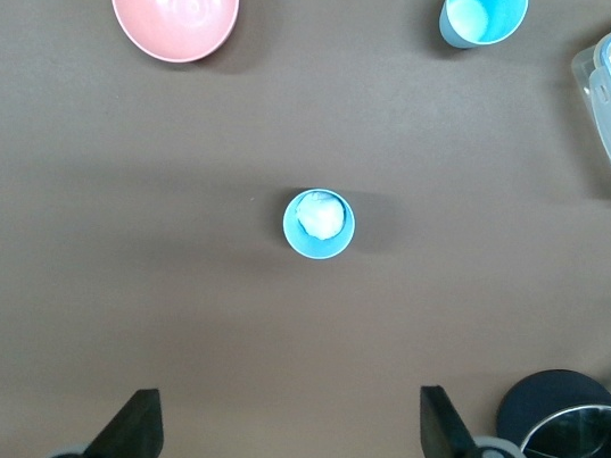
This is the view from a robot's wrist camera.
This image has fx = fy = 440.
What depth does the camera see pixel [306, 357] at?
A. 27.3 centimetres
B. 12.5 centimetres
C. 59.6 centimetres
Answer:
C
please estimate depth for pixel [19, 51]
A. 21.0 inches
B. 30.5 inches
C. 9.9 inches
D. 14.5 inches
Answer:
A
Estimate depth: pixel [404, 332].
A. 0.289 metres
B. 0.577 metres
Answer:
B
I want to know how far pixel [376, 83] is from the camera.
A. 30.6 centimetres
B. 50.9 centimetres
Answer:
B
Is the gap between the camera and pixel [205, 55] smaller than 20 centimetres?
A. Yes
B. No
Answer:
B
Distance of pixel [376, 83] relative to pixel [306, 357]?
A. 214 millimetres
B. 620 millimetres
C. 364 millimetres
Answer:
C
